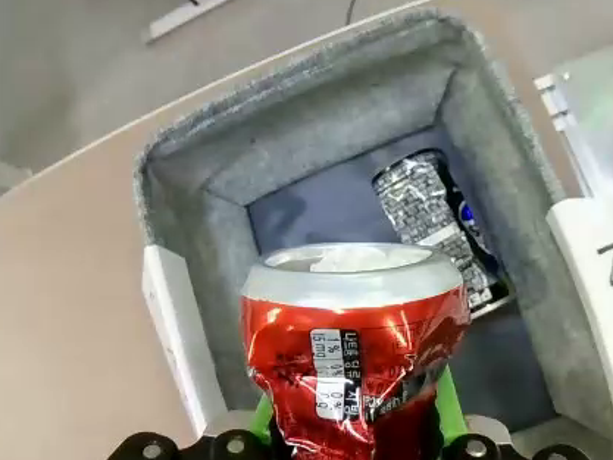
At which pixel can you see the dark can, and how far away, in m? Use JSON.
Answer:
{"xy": [437, 210], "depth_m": 0.318}

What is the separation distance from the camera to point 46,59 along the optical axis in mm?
1696

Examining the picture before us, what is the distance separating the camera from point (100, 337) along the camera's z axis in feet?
1.40

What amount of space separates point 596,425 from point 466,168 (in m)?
0.19

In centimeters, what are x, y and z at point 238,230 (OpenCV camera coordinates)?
(-5.0, 0.0, 39.0)

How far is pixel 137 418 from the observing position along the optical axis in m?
0.40

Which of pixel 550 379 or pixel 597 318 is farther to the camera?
pixel 550 379

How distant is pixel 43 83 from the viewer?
167.3 centimetres

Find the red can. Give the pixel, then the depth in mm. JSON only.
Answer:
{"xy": [350, 382], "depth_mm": 103}

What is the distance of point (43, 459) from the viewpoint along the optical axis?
42.8cm

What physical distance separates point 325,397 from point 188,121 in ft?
0.81

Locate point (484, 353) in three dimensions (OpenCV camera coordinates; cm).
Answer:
(11.6, 8.0, 32.9)

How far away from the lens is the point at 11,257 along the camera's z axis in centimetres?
48.2

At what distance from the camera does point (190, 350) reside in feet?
0.97

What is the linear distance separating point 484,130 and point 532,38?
1062mm

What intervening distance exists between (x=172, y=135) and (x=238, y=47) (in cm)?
122.6

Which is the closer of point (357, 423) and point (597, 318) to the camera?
point (357, 423)

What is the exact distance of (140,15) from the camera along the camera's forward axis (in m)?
1.59

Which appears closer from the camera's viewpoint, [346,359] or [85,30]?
[346,359]

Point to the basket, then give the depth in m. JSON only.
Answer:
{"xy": [293, 138], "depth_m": 0.360}
